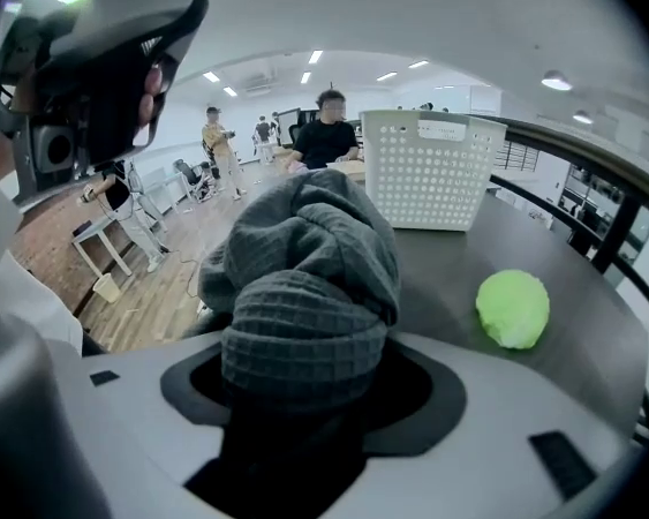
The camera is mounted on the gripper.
**Question:** From the camera's point of view, which is nearer: the spot at pixel (x=197, y=279) or the spot at pixel (x=445, y=205)?
**Answer:** spot at pixel (x=445, y=205)

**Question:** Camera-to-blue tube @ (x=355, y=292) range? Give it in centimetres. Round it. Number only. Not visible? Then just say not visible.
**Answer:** not visible

**Question:** At what distance from the camera does the basket @ (x=432, y=173) appear? Give it in centimetres. Round it. Number only. Not visible? Then just say not visible.
**Answer:** 24

